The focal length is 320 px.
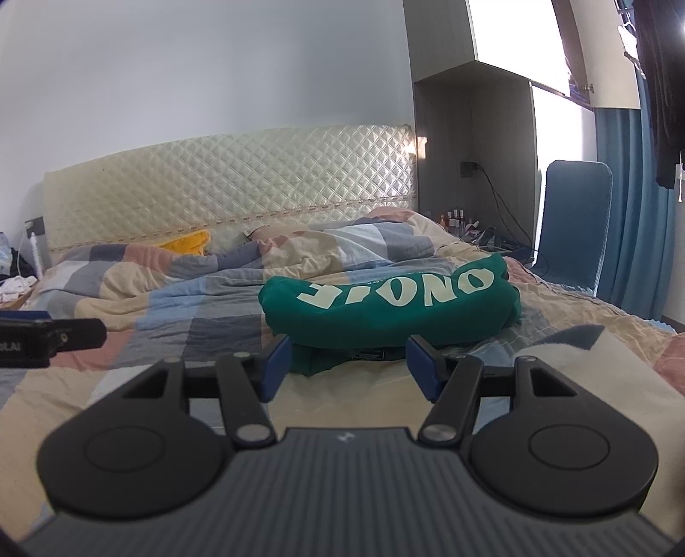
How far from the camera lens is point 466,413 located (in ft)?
0.21

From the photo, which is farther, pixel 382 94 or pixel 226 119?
pixel 382 94

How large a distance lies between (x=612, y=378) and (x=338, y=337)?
1.275 feet

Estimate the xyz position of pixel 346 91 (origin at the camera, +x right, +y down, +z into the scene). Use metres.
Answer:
(-0.013, -0.864, 1.412)

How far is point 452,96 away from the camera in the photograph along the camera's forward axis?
151.0 centimetres

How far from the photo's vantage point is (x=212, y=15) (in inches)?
42.89

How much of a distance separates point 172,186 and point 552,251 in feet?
5.50

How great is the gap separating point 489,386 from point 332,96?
1.57m

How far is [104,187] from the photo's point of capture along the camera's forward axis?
104.3 cm

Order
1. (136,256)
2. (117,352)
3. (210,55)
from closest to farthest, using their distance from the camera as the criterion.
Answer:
(117,352) → (136,256) → (210,55)

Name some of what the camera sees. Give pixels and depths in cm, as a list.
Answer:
- lighter folded cloth (591, 369): 30.7 cm

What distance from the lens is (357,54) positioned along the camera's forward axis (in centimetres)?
137.8

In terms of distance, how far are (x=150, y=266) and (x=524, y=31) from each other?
6.270 feet

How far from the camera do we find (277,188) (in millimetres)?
1295

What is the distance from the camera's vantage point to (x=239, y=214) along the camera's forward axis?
4.142 ft

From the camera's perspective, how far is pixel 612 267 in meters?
1.45

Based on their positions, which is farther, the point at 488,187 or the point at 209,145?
the point at 488,187

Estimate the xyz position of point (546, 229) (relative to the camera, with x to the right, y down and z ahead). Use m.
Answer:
(0.906, -0.168, 1.252)
